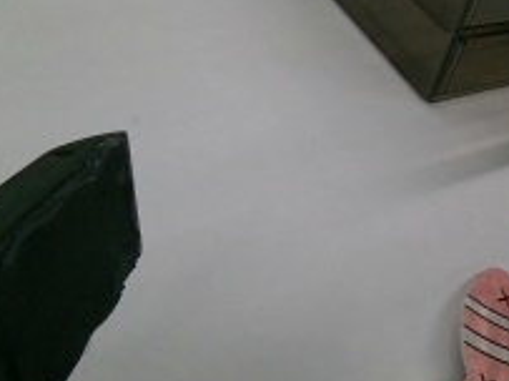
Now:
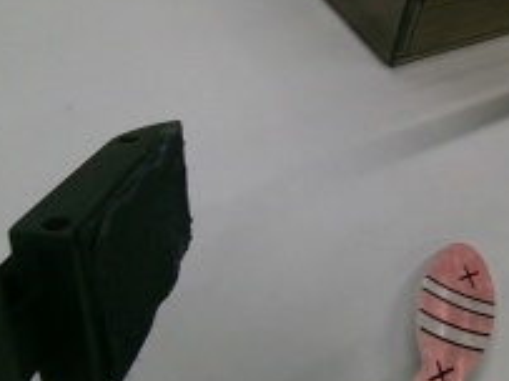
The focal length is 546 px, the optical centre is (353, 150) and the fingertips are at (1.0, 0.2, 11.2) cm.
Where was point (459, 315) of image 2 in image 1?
[498, 333]
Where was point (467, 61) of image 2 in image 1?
[500, 101]
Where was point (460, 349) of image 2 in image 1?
[500, 364]
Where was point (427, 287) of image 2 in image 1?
[469, 304]
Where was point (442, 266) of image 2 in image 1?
[481, 288]
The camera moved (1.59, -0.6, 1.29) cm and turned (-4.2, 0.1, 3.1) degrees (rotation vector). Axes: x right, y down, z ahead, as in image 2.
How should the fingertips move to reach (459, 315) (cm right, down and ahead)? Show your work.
Match in image 1: (498, 333)
Lens distortion: small
Corrected for the turn = (498, 333) rotated by (4.2, -0.1, -3.1) degrees = (502, 282)
Shift in x = 502 - 459 = 43 px
Pixels from centre = 502 - 353 = 149 px
Depth = (focal length * move right - pixels from centre * move ahead) / shift = (546 * 1.59 - 149 * 1.29) / 43 = (868.14 - 192.21) / 43 = 675.93 / 43 = 15.7 cm
Right of the camera = (x - centre x) * depth / focal length = (459 - 353) * 15.7 / 546 = 3.0 cm
Down from the camera = (y - centre y) * depth / focal length = (315 - 150) * 15.7 / 546 = 4.7 cm
Offset = (right, down, depth) - fingertips = (3.0, 4.7, 15.7) - (1.0, 0.2, 11.2) = (2.0, 4.5, 4.5) cm
If I closed now, would that point be between the fingertips? no
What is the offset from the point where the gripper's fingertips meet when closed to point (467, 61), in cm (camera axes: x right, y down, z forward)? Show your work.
Match in image 1: (500, 101)
Lens distortion: small
Corrected for the turn = (500, 101) rotated by (4.2, -0.1, -3.1) degrees = (496, 52)
Shift in x = 496 - 467 = 29 px
Pixels from centre = 496 - 353 = 143 px
Depth = (focal length * move right - pixels from centre * move ahead) / shift = (546 * 1.59 - 143 * 1.29) / 29 = (868.14 - 184.47) / 29 = 683.67 / 29 = 23.6 cm
Right of the camera = (x - centre x) * depth / focal length = (467 - 353) * 23.6 / 546 = 4.9 cm
Down from the camera = (y - centre y) * depth / focal length = (61 - 150) * 23.6 / 546 = -3.8 cm
Offset = (right, down, depth) - fingertips = (4.9, -3.8, 23.6) - (1.0, 0.2, 11.2) = (3.9, -4.0, 12.4) cm
If I closed now, would that point be between the fingertips? no
